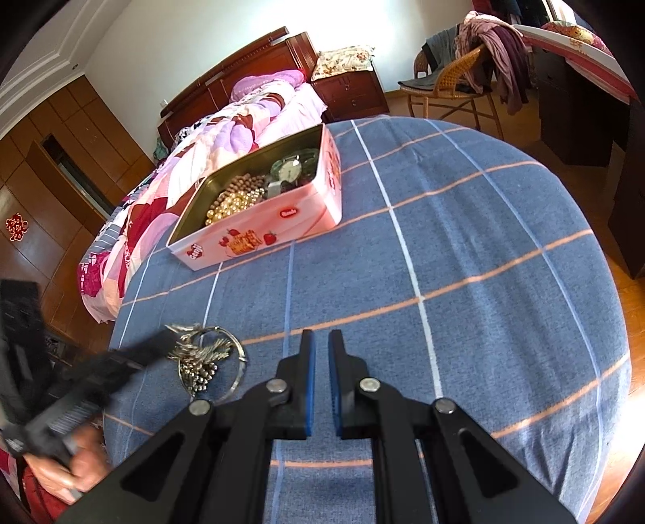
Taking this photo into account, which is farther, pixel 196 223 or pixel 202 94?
pixel 202 94

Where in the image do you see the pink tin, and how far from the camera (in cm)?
[258, 229], 21.7 cm

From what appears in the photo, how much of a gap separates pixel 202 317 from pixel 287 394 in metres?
0.18

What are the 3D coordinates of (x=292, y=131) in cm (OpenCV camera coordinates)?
(-12.6, -81.0, 122.4)

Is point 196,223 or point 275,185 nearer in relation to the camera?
point 275,185

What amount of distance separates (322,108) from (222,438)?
2.14 metres

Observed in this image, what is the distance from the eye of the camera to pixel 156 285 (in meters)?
0.30

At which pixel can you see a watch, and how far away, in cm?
(290,171), 25.8 cm

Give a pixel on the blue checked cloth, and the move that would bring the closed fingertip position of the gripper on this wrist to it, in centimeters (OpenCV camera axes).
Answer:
[463,241], offset (9.9, -5.9, 1.4)

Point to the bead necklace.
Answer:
(200, 362)

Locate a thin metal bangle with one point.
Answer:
(242, 359)

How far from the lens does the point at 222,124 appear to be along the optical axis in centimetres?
88.0

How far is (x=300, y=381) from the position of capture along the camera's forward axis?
3.23 inches

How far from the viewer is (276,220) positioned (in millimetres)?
206

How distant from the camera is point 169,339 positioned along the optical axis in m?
0.14

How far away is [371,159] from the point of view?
0.25 metres

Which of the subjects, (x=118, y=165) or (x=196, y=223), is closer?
(x=196, y=223)

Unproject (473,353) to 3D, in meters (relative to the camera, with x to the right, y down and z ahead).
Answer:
(0.082, 0.041, 0.104)

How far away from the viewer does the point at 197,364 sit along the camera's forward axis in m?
0.17

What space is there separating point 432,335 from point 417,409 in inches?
2.49

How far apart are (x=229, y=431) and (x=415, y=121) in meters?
0.34

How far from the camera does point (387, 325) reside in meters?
0.14
